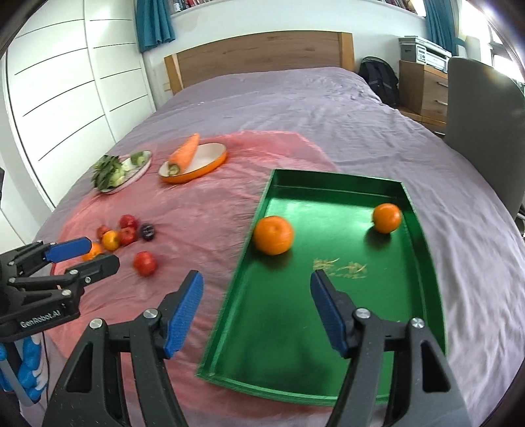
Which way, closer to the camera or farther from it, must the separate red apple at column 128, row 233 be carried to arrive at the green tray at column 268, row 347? closer
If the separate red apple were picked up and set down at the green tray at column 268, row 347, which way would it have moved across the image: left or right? right
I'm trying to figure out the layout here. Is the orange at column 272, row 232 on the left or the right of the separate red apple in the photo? right
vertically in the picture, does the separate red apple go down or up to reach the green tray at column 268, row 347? down
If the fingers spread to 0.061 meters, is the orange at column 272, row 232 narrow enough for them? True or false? true
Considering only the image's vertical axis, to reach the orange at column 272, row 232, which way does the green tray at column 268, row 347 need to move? up
